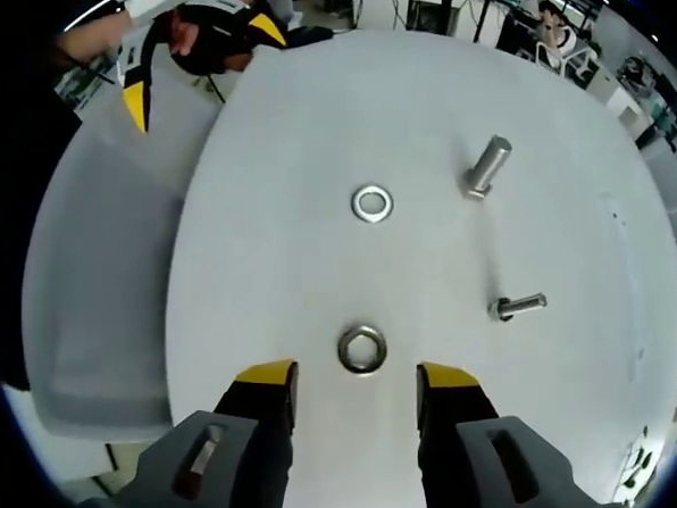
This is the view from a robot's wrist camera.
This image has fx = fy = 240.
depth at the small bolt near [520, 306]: 13.0 cm
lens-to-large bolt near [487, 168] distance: 16.1 cm
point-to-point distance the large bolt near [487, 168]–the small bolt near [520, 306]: 11.2 cm
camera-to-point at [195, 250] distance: 20.5 cm
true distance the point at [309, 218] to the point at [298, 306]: 7.4 cm
